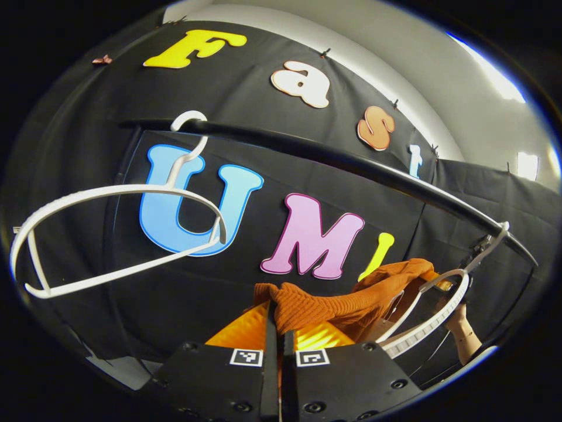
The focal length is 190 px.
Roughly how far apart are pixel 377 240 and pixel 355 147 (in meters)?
0.466

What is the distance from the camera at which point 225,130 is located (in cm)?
15.0

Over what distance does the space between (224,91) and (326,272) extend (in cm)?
79.3

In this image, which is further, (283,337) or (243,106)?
(243,106)

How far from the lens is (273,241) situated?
1.863 ft

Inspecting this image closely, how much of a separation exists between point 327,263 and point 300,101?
66.9 cm

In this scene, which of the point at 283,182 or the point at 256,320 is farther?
the point at 283,182

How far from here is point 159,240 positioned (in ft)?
1.392

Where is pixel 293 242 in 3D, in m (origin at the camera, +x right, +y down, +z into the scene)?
(0.041, 0.117, 0.596)

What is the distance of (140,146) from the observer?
371 mm

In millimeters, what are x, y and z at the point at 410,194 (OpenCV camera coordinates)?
(108, -16, 129)

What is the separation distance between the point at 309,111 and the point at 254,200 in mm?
393

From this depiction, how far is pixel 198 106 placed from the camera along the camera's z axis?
412 mm

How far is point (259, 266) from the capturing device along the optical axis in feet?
1.846

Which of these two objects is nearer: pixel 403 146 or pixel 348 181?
pixel 348 181

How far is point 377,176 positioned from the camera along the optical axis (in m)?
0.131

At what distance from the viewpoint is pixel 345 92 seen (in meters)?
0.600

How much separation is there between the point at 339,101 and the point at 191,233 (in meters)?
0.739

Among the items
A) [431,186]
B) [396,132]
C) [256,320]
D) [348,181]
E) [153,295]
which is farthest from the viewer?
[396,132]

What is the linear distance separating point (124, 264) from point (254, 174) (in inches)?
19.74

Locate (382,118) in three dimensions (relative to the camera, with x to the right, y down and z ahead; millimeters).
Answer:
(479, -500, 689)

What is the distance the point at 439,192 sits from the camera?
0.121 m

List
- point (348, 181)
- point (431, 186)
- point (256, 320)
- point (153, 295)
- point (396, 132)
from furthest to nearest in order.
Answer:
point (396, 132), point (348, 181), point (153, 295), point (431, 186), point (256, 320)
